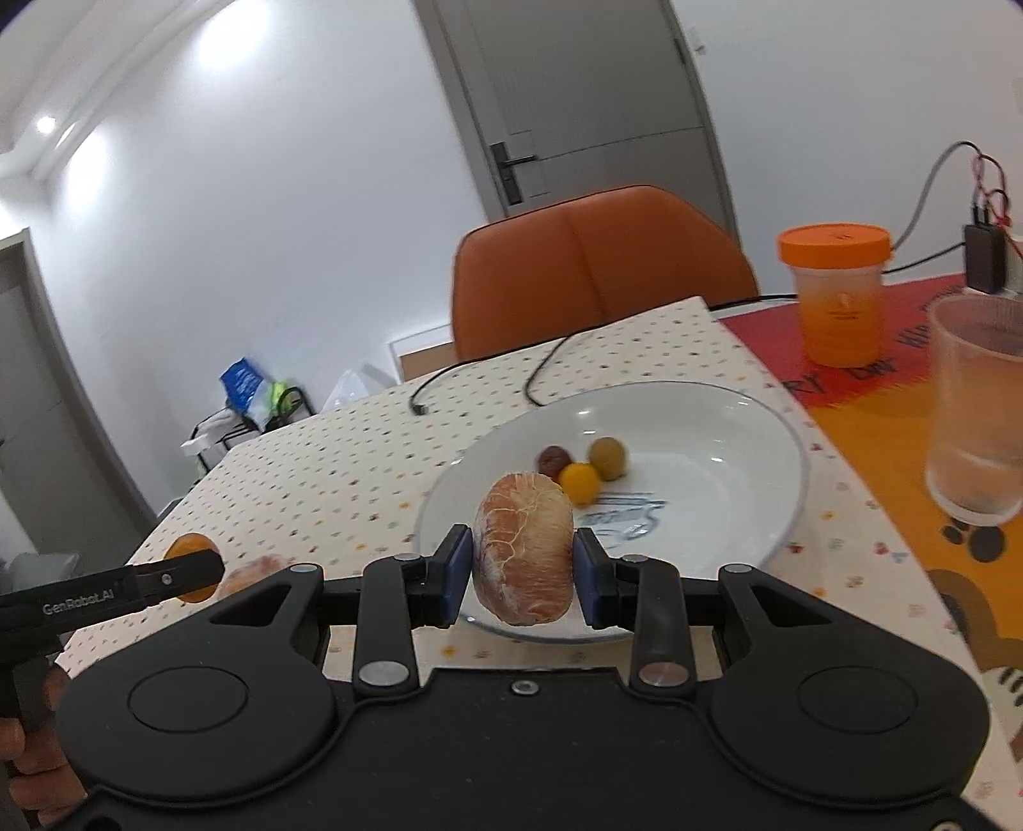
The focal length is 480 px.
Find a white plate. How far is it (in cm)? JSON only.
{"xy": [711, 491], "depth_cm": 25.1}
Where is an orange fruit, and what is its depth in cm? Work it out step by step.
Location: (580, 480)
Endpoints: (568, 465), (595, 500)
Span in pixels = sqrt((595 - 568)^2 + (500 - 465)^2) = 44 px
Physical span: about 2.6 cm
Depth = focal length * physical span / span in pixels = 480 * 2.6 / 44 = 28.4 cm
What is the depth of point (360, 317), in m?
1.788
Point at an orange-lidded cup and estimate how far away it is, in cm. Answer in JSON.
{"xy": [836, 261], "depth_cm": 28.5}
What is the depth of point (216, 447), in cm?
200.4
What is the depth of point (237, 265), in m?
1.683
